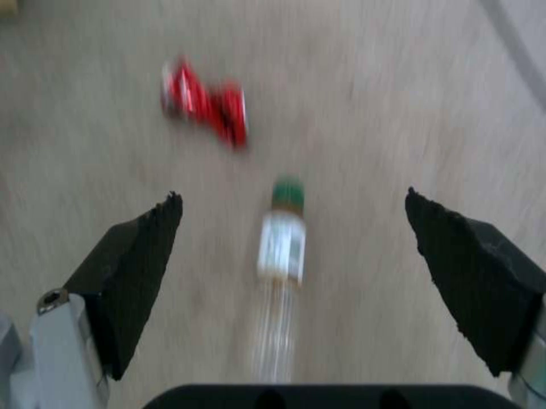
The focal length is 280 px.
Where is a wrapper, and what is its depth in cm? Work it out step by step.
Location: (206, 103)
Edge pixels: (163, 76), (246, 120)
Apparent size = sqrt((246 - 163)**2 + (120 - 76)**2) = 94 px
Physical size ~ 11.0 cm
Distance = focal length * physical size / apparent size = 280 * 11.0 / 94 = 32.8 cm
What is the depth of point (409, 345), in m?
0.324
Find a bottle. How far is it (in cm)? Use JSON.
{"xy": [281, 250], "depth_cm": 28.4}
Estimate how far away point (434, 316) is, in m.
0.336
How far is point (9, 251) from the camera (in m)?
0.301
